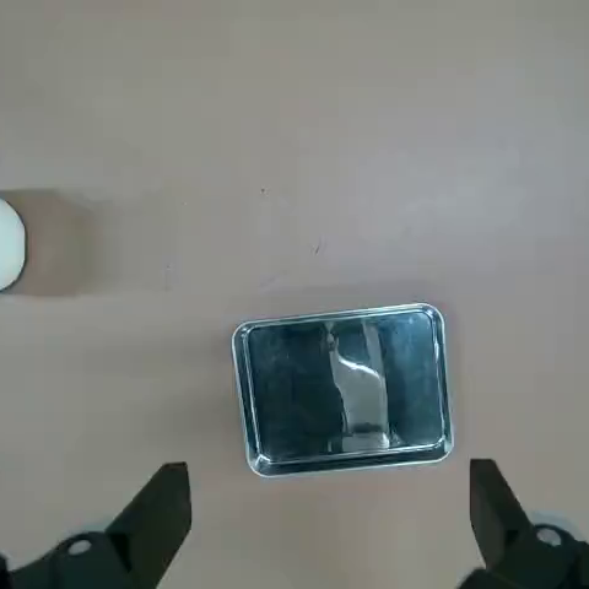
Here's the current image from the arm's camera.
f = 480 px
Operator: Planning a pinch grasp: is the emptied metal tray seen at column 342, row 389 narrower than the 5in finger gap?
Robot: Nope
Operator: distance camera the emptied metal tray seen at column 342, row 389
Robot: 24in
